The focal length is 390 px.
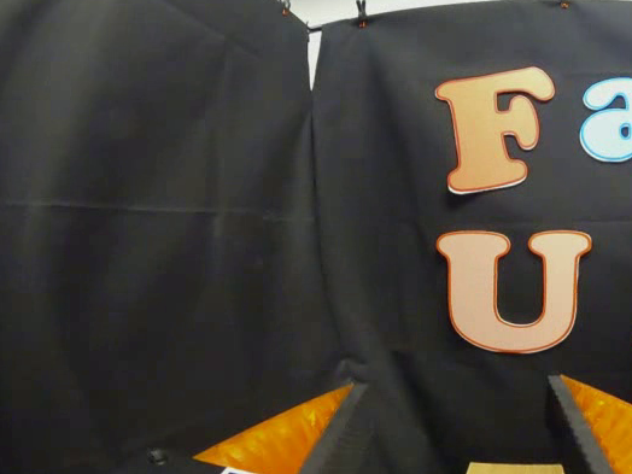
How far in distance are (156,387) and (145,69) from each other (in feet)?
1.756

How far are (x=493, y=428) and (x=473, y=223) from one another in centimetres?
58.9

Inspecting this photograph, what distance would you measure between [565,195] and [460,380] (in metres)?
0.557

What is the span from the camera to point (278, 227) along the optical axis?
833 mm

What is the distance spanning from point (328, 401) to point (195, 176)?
579 millimetres

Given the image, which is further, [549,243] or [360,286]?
[360,286]

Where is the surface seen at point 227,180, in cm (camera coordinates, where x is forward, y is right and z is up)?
(71.4, -17.3, 11.5)

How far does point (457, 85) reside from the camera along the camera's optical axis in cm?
81.9

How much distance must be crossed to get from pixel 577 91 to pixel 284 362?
0.948m

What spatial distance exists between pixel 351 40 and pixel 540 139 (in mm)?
630

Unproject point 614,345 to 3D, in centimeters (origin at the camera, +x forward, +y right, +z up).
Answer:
(60.9, 60.6, -28.8)

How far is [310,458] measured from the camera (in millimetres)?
101

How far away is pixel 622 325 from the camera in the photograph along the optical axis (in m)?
0.600

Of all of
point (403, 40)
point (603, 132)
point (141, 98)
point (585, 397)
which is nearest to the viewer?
point (585, 397)

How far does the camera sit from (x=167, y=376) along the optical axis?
1.747 feet

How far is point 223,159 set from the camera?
2.313 ft

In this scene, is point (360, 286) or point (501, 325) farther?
point (360, 286)

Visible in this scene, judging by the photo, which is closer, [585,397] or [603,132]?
[585,397]

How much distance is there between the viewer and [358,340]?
2.916ft

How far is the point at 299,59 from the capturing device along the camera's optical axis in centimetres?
94.4

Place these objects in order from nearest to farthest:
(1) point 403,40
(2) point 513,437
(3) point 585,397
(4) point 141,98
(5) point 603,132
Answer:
(3) point 585,397
(4) point 141,98
(5) point 603,132
(2) point 513,437
(1) point 403,40

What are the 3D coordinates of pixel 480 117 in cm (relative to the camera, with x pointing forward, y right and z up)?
(78.9, 36.7, 31.7)

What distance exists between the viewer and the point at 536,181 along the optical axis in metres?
0.723
